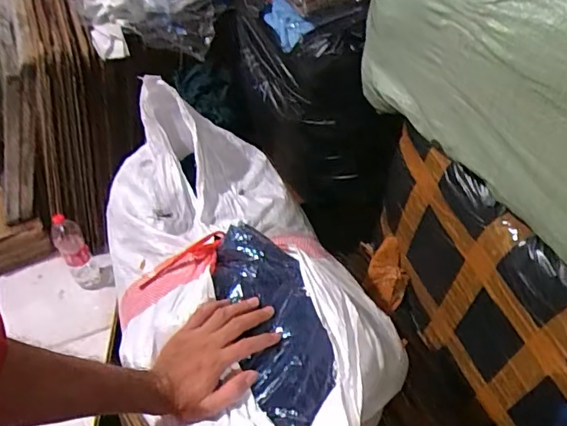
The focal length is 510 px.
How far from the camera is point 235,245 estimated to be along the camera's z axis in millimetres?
728

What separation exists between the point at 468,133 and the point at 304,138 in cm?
52.6

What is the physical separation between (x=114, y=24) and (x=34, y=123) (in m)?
0.445

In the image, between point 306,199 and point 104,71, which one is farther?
point 104,71

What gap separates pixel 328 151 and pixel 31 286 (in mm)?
1245

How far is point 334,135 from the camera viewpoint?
108.7 centimetres

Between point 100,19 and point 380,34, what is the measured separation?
93.6cm

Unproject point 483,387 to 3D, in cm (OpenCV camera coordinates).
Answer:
(31.7, 27.5, 81.4)

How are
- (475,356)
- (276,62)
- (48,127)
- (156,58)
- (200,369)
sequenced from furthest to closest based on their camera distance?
(48,127) → (156,58) → (276,62) → (475,356) → (200,369)

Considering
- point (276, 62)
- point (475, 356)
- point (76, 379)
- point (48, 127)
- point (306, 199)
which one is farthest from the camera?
point (48, 127)

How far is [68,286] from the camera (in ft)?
5.848

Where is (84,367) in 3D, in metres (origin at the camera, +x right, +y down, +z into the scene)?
(-0.211, 0.165, 0.548)

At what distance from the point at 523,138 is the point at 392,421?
22.48 inches

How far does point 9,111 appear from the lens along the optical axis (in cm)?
157.3

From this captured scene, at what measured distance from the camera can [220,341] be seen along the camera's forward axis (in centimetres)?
61.6

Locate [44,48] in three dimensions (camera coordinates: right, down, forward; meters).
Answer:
(-0.645, -0.445, 1.391)

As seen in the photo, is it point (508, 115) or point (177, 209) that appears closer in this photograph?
point (508, 115)

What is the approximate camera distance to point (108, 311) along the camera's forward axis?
1.779m

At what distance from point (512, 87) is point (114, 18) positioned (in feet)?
3.657

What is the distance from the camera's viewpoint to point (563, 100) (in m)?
0.513

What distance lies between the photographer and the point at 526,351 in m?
0.688

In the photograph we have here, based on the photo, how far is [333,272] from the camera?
762 mm

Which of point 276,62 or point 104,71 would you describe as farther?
point 104,71
